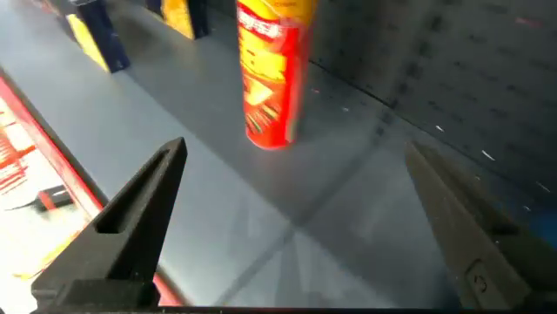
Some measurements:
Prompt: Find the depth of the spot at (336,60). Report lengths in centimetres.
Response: Around 36.2 centimetres.

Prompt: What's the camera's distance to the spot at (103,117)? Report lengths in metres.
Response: I'd estimate 0.409 metres.

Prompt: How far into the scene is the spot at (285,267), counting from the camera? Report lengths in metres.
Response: Roughly 0.284 metres from the viewpoint.

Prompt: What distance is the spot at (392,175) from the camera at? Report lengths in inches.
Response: Maybe 14.1 inches.

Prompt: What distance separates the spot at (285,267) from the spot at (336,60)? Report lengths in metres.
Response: ~0.256 metres

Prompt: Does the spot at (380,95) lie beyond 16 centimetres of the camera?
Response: yes

